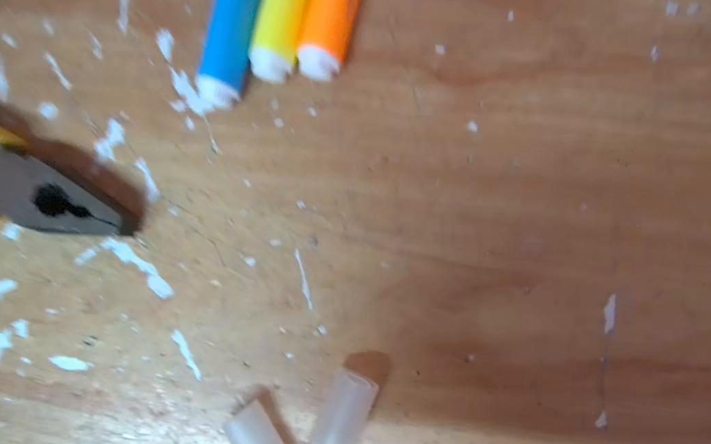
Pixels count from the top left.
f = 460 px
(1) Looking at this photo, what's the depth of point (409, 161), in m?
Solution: approximately 0.164 meters
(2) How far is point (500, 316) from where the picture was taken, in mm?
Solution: approximately 159 millimeters
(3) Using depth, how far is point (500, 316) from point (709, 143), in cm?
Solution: approximately 8.5 centimeters
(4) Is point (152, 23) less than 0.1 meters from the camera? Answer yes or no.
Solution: no
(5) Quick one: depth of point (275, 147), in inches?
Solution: approximately 6.6 inches
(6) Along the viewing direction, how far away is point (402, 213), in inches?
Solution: approximately 6.4 inches
